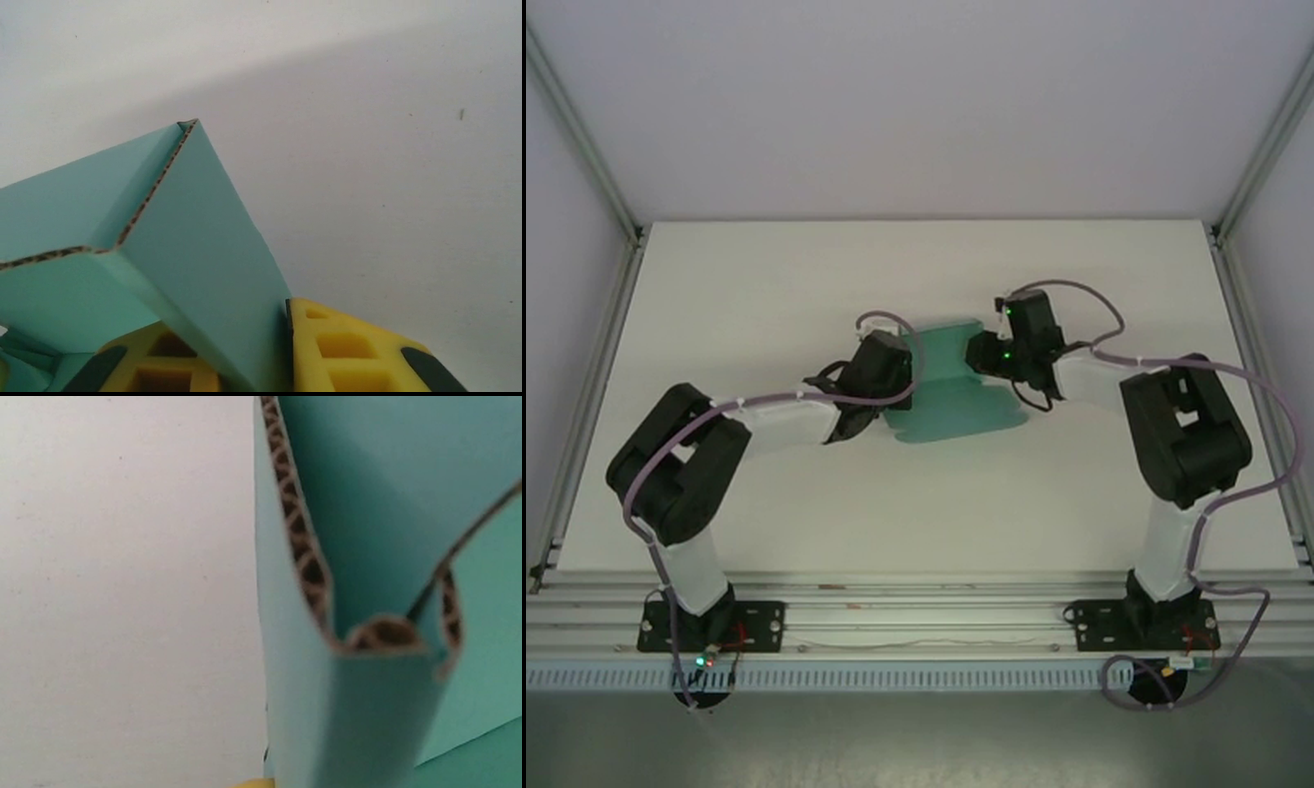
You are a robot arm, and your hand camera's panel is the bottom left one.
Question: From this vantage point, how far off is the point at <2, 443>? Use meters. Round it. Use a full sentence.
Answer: The depth of the point at <2, 443> is 0.16 m.

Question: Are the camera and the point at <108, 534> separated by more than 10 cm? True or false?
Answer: true

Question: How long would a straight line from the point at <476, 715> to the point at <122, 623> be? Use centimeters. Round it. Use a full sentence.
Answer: The vector from the point at <476, 715> to the point at <122, 623> has a length of 10 cm.

